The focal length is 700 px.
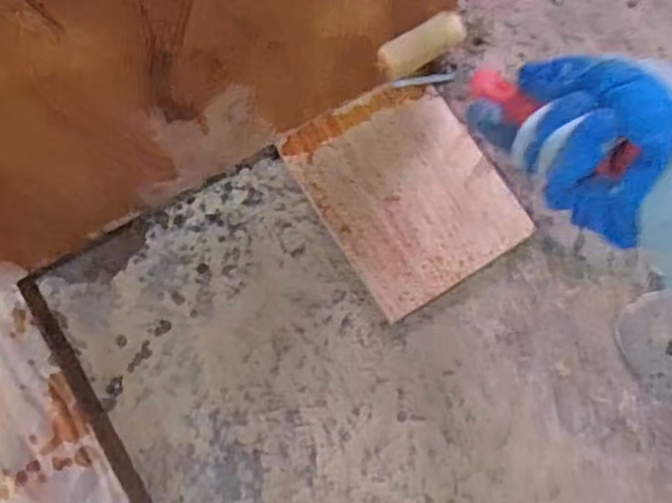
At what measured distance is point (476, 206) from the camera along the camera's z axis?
486 mm

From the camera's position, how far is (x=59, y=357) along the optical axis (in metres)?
0.471

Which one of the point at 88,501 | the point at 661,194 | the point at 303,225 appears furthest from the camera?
the point at 303,225

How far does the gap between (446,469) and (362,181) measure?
0.665ft

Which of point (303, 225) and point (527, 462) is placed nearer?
point (527, 462)

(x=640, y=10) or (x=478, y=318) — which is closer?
(x=478, y=318)

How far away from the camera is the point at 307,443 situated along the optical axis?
0.454 m

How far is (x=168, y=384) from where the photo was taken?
0.469 meters

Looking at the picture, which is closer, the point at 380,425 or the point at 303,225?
the point at 380,425

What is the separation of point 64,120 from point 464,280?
0.263 metres

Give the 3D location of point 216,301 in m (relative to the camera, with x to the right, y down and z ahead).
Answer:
(-0.082, 0.034, 0.484)

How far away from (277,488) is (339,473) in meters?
0.040

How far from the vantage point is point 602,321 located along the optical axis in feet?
1.564

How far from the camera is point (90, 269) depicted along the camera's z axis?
49.7cm

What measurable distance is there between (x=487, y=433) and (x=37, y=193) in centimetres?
31.8

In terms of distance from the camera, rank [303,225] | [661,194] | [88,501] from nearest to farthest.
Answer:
[661,194] < [88,501] < [303,225]

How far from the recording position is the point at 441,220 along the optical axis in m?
0.484

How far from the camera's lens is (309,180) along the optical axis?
49.6 centimetres

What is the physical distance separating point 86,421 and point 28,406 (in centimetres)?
3.7

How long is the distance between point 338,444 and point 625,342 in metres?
0.208

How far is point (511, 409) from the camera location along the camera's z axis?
0.461m

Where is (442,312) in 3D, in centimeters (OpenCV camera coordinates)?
(7.4, 4.2, 48.0)

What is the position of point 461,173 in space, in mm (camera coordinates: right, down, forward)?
(90, -56, 494)
